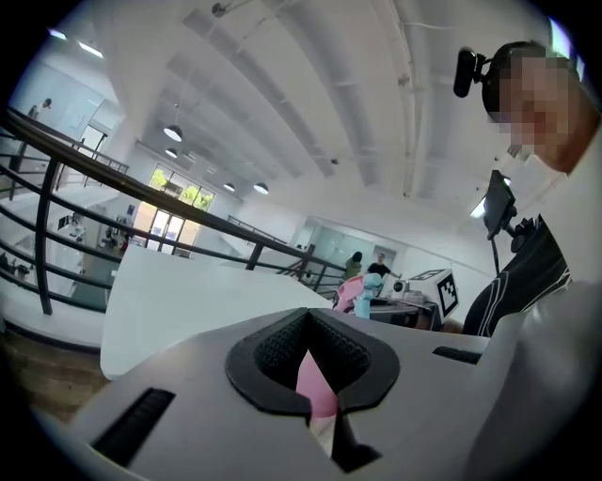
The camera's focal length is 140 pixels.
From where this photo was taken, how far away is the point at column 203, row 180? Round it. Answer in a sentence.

The depth of the point at column 203, row 180 is 568 centimeters.

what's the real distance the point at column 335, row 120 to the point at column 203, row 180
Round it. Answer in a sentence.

The distance separating the point at column 335, row 120 and the point at column 203, row 180 is roughly 629 centimeters.

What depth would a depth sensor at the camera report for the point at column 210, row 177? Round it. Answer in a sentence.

From where the picture was taken, the point at column 210, row 177 is about 575 centimeters away.

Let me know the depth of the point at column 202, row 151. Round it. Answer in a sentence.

The distance between the lens and the point at column 202, row 151 is 487 centimeters.

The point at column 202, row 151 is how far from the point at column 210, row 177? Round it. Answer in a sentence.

Between the point at column 210, row 177 and the point at column 202, row 151, the distance is 124 centimeters.

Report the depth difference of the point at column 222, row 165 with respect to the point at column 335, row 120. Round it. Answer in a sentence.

The depth of the point at column 222, row 165 exceeds that of the point at column 335, row 120 by 313 centimeters.

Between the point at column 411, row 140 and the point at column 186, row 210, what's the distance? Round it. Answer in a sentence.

The 3D distance between the point at column 411, row 140 and the point at column 186, row 210 comes to 343 centimeters.

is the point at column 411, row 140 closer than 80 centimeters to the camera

No.

